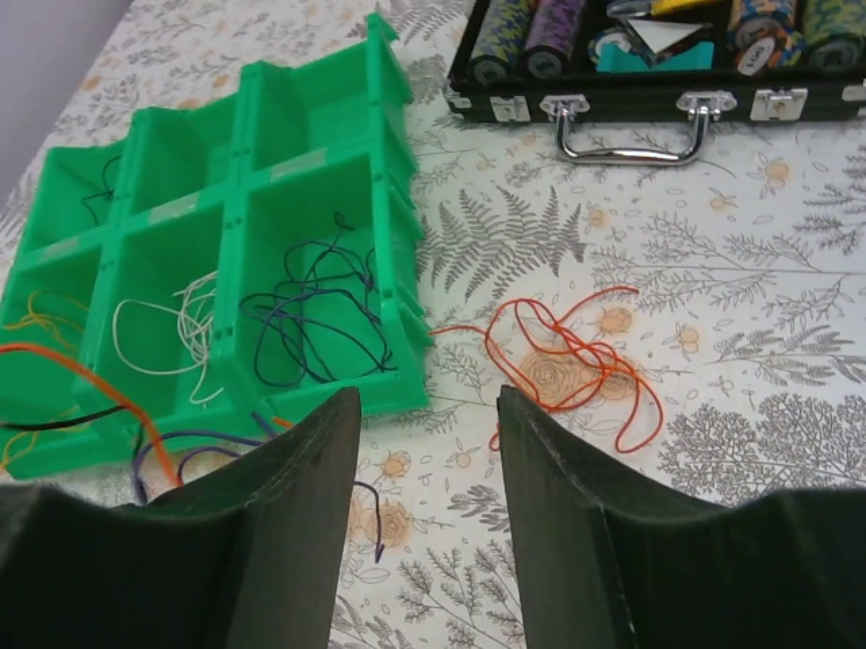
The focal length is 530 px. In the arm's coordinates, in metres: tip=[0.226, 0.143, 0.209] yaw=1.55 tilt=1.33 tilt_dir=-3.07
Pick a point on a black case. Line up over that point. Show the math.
Black case: pixel (792, 93)
Spot straight below the gripper: (545, 495)
Offset right in the image ≈ 0.178 m
Offset up in the image ≈ 0.229 m
Image right, in the arm's axes = (cos(yaw), sin(yaw)) = (cos(1.55), sin(1.55)) = (0.021, 1.000)
Image up, in the arm's axes = (-sin(yaw), cos(yaw)) = (-1.000, 0.021)
Move = offset right × image right + offset up × image up = 0.178 × (0.021, 1.000) + 0.229 × (-1.000, 0.021) = (-0.225, 0.183) m
Goal = tip + move = (0.226, 0.143) + (-0.225, 0.183) = (0.001, 0.326) m
Length of the move = √((-0.225)² + 0.183²) = 0.290 m
Lined up before moving (within 0.02 m)? 0.290 ≥ 0.02, so no
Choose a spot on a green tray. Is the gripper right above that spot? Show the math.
Green tray: pixel (236, 179)
Spot straight below the gripper: (545, 495)
Offset right in the image ≈ -0.202 m
Offset up in the image ≈ 0.229 m
Image right, in the arm's axes = (cos(yaw), sin(yaw)) = (cos(1.55), sin(1.55)) = (0.021, 1.000)
Image up, in the arm's axes = (-sin(yaw), cos(yaw)) = (-1.000, 0.021)
Move = offset right × image right + offset up × image up = -0.202 × (0.021, 1.000) + 0.229 × (-1.000, 0.021) = (-0.233, -0.197) m
Goal = tip + move = (0.226, 0.143) + (-0.233, -0.197) = (-0.007, -0.054) m
Length of the move = √((-0.233)² + (-0.197)²) = 0.305 m
Lined up (within 0.02 m)? 0.305 ≥ 0.02, so no
